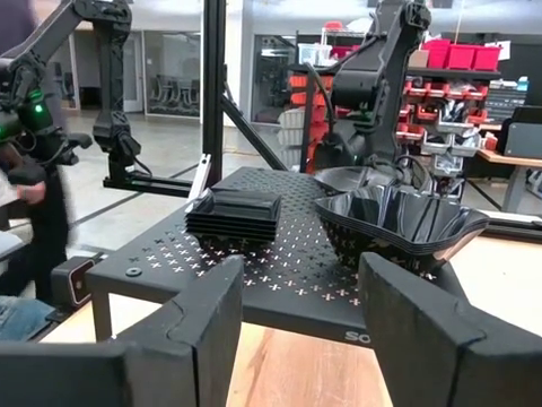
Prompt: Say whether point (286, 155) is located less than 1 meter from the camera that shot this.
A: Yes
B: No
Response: B

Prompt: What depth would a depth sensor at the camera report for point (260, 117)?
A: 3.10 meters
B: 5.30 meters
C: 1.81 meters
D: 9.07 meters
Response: B

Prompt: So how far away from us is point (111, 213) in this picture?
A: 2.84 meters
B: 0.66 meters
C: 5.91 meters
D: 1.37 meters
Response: A

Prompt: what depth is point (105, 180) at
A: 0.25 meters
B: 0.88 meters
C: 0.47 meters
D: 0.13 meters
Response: B

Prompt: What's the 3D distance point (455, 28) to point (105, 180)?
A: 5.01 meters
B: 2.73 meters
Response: A

